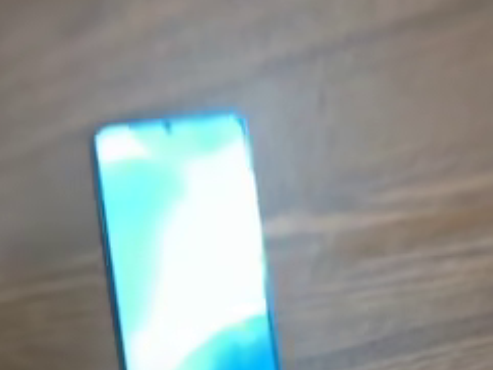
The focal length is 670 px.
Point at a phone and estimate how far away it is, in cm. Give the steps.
Position in the image: (176, 180)
Edges: (110, 290), (264, 269)
Apparent size = √((264 − 110)² + (290 − 269)²) = 155 px
Real size ≈ 7.6 cm
Distance from the camera = focal length × real size ÷ apparent size = 670 × 7.6 ÷ 155 = 32.9 cm
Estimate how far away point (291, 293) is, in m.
0.339
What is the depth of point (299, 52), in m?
0.346
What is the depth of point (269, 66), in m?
0.344
